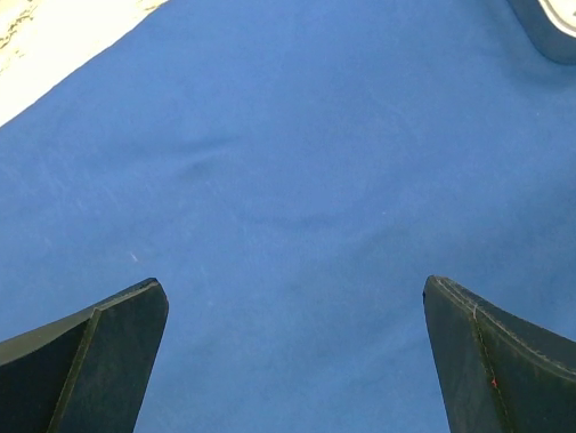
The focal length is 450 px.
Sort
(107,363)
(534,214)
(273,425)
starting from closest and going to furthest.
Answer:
(107,363)
(534,214)
(273,425)

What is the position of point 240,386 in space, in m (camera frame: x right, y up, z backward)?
(-0.031, -0.112, -0.292)

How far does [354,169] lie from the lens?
29.4cm

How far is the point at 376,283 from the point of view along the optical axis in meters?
0.279

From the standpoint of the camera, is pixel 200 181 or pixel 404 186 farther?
pixel 200 181

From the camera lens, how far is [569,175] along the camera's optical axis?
0.259 metres

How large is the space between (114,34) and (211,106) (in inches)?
4.21

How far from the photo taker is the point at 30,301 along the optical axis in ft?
1.125

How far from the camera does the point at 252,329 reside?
0.295m

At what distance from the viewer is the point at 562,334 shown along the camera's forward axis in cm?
24.6

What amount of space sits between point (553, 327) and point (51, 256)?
0.347 m

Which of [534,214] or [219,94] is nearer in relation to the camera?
[534,214]

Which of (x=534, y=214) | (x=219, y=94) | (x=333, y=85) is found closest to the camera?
(x=534, y=214)

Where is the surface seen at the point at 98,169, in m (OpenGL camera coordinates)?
(-0.141, 0.035, -0.344)

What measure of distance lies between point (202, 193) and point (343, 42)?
143 mm

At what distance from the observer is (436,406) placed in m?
0.258

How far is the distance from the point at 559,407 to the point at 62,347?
91 millimetres

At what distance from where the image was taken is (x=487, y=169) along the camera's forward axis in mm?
272

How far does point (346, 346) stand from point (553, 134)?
0.602ft

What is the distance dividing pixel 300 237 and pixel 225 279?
0.194 feet

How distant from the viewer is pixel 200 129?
0.327 metres

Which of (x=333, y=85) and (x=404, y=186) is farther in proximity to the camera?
(x=333, y=85)

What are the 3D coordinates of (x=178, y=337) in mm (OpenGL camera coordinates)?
(-75, -83, -308)
